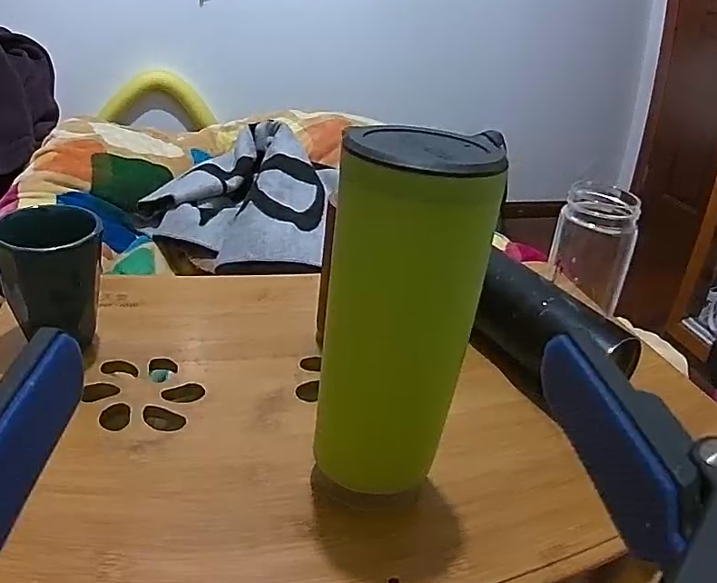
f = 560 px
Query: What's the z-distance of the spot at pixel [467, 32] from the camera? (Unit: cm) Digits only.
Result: 200
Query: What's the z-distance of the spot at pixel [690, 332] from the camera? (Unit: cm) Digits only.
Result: 157
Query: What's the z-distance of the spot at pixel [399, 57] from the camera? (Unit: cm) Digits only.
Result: 197
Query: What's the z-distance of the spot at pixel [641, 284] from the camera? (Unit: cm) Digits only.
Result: 232
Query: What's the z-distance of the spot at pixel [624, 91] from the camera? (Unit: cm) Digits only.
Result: 242
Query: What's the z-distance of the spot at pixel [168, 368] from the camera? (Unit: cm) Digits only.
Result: 36
